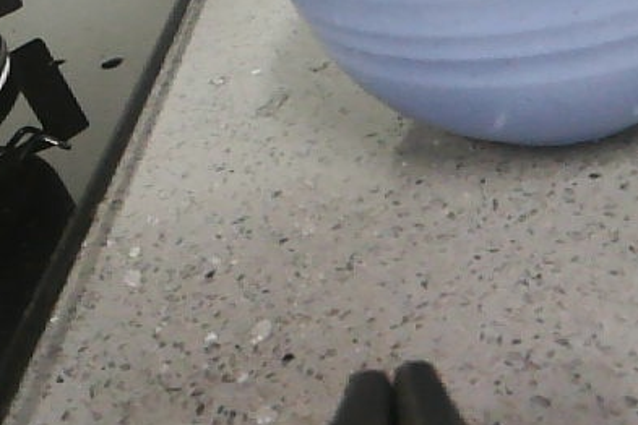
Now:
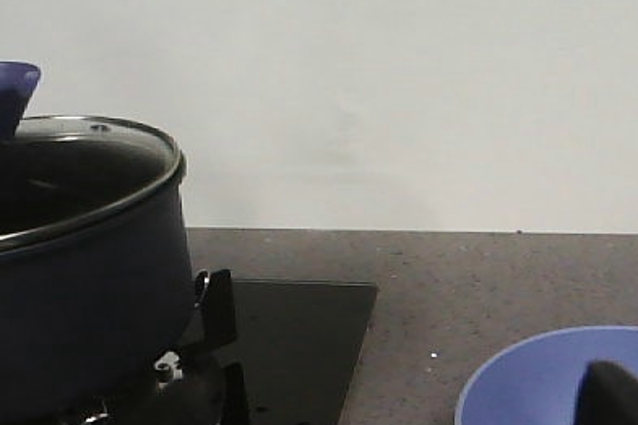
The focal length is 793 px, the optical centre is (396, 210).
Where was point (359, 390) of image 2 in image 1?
[194, 23]
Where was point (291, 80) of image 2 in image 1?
out of view
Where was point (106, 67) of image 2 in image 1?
out of view
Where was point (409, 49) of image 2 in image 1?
out of view
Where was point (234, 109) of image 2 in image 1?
out of view
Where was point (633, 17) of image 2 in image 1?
out of view
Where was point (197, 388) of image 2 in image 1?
on the gripper
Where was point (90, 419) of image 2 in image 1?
out of view
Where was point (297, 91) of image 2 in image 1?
out of view
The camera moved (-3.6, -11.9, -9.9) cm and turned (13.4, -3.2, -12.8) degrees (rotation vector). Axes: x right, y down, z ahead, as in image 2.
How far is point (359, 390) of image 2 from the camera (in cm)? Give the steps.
Match in image 1: (194, 23)
Lens distortion: small
Corrected for the turn = (194, 23) rotated by (-13.4, 3.2, 12.8) degrees = (270, 178)
Shift in y = 178 - 390 = -212 px
Pixels from centre = 178 - 210 = -32 px
Depth = (focal length * move down - pixels from centre * move ahead) / shift = (793 * (-11.9) - (-32) * (-9.9)) / (-212) = (-9436.7 - 316.8) / (-212) = -9753.5 / (-212) = 46.0 cm
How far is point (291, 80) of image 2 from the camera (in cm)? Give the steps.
Match in image 1: out of view, so can't triangulate
Depth ~ 61.2 cm
